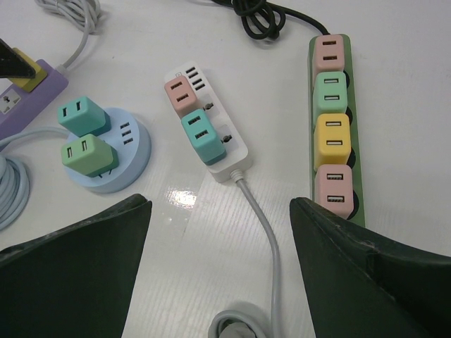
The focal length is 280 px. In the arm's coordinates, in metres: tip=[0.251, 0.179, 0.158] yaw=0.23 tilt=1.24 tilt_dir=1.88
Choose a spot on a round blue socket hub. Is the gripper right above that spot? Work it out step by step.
Round blue socket hub: pixel (127, 136)
Going straight down, the gripper lands at: (255, 235)
Gap right in the image: about -0.146 m
Gap up in the image: about 0.116 m
Image right, in the arm's axes = (cos(yaw), sin(yaw)) = (cos(0.23), sin(0.23)) = (0.974, 0.228)
Image up, in the arm's axes = (-sin(yaw), cos(yaw)) = (-0.228, 0.974)
Move = gap right * image right + gap up * image up = -0.146 * (0.974, 0.228) + 0.116 * (-0.228, 0.974) = (-0.169, 0.080) m
Target = tip + move = (0.251, 0.179) + (-0.169, 0.080) = (0.082, 0.259) m
Length of the move = sqrt((-0.169)^2 + 0.080^2) = 0.187 m
Lined up (within 0.02 m)? 0.187 >= 0.02, so no
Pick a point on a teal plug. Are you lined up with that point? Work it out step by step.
Teal plug: pixel (207, 144)
Going straight down, the gripper lands at: (255, 235)
Gap right in the image: about -0.032 m
Gap up in the image: about 0.074 m
Image right, in the arm's axes = (cos(yaw), sin(yaw)) = (cos(0.23), sin(0.23)) = (0.974, 0.228)
Image up, in the arm's axes = (-sin(yaw), cos(yaw)) = (-0.228, 0.974)
Move = gap right * image right + gap up * image up = -0.032 * (0.974, 0.228) + 0.074 * (-0.228, 0.974) = (-0.048, 0.065) m
Target = tip + move = (0.251, 0.179) + (-0.048, 0.065) = (0.203, 0.244) m
Length of the move = sqrt((-0.048)^2 + 0.065^2) = 0.081 m
Lined up (within 0.02 m)? 0.081 >= 0.02, so no
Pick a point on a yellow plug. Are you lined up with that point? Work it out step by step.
Yellow plug: pixel (332, 130)
Going straight down, the gripper lands at: (255, 235)
Gap right in the image: about 0.078 m
Gap up in the image: about 0.074 m
Image right, in the arm's axes = (cos(yaw), sin(yaw)) = (cos(0.23), sin(0.23)) = (0.974, 0.228)
Image up, in the arm's axes = (-sin(yaw), cos(yaw)) = (-0.228, 0.974)
Move = gap right * image right + gap up * image up = 0.078 * (0.974, 0.228) + 0.074 * (-0.228, 0.974) = (0.059, 0.090) m
Target = tip + move = (0.251, 0.179) + (0.059, 0.090) = (0.310, 0.269) m
Length of the move = sqrt(0.059^2 + 0.090^2) = 0.108 m
Lined up (within 0.02 m)? 0.108 >= 0.02, so no
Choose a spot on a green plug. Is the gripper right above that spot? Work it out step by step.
Green plug: pixel (88, 155)
Going straight down, the gripper lands at: (255, 235)
Gap right in the image: about -0.160 m
Gap up in the image: about 0.075 m
Image right, in the arm's axes = (cos(yaw), sin(yaw)) = (cos(0.23), sin(0.23)) = (0.974, 0.228)
Image up, in the arm's axes = (-sin(yaw), cos(yaw)) = (-0.228, 0.974)
Move = gap right * image right + gap up * image up = -0.160 * (0.974, 0.228) + 0.075 * (-0.228, 0.974) = (-0.173, 0.037) m
Target = tip + move = (0.251, 0.179) + (-0.173, 0.037) = (0.078, 0.216) m
Length of the move = sqrt((-0.173)^2 + 0.037^2) = 0.177 m
Lined up (within 0.02 m)? 0.177 >= 0.02, so no
